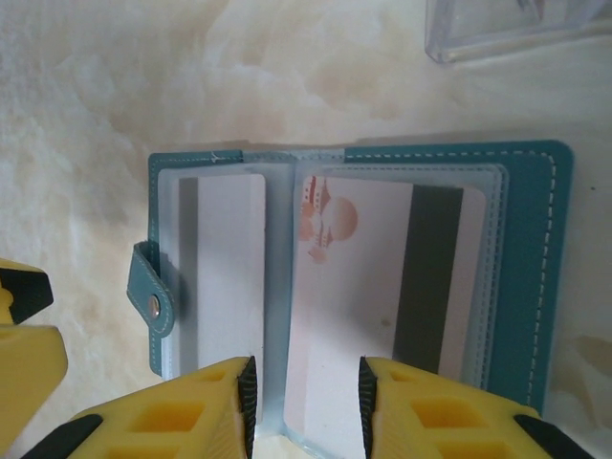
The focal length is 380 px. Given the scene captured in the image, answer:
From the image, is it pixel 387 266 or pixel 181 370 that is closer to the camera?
pixel 387 266

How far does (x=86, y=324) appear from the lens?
0.227 metres

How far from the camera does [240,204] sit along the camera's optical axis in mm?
129

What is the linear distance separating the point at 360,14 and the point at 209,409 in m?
0.114

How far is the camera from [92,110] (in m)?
0.208

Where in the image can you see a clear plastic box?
(516, 23)

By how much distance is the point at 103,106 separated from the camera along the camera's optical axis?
0.201 meters

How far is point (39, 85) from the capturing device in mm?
246

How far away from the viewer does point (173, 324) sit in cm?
14.7

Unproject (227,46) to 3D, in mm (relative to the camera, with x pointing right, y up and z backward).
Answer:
(-31, 73, -146)

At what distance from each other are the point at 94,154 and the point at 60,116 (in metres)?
0.048

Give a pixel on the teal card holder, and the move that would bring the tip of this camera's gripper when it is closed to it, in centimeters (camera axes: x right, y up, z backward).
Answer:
(526, 277), offset (5.3, 2.5, 0.3)

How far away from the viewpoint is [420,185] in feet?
0.319

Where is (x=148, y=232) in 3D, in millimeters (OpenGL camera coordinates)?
(-74, 0, -177)

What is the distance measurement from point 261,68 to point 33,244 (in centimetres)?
23.1

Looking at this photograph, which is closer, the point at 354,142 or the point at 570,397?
the point at 570,397

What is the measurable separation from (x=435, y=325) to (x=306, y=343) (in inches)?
1.69

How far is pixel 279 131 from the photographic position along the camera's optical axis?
0.439 feet

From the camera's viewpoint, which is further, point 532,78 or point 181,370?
point 181,370
